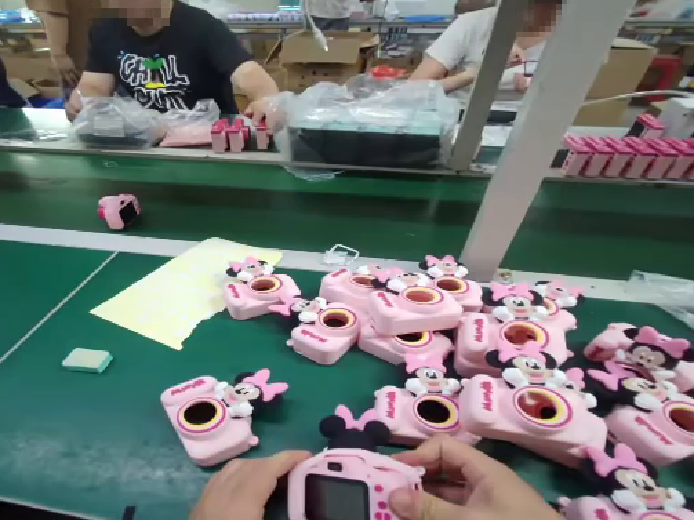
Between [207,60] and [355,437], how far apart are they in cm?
150.9

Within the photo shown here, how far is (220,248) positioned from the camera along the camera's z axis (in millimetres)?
644

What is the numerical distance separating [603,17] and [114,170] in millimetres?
1082

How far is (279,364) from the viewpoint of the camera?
45.3cm

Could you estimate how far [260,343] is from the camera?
475 millimetres

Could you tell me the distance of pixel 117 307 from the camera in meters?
0.515

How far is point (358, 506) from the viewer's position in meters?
0.285

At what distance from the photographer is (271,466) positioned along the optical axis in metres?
0.297

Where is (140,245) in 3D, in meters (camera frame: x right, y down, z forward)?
(-0.330, -0.030, 0.654)

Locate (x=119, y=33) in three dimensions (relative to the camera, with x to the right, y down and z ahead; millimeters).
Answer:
(-703, -918, 1296)

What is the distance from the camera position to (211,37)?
4.289 ft

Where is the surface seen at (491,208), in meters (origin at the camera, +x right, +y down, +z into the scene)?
(0.161, -0.077, 0.528)

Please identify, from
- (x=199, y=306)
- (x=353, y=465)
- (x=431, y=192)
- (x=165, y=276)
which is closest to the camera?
(x=353, y=465)

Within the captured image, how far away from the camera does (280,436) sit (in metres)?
0.395

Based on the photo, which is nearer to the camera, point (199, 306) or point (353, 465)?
point (353, 465)

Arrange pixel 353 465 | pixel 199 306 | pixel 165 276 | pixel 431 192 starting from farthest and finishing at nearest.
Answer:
1. pixel 431 192
2. pixel 165 276
3. pixel 199 306
4. pixel 353 465

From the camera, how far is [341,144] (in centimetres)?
95.1

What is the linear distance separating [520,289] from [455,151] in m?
0.576

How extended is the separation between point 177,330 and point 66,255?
296 millimetres

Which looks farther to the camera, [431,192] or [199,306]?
[431,192]

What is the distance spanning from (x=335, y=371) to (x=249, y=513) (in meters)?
0.207

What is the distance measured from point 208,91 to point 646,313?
1453 millimetres
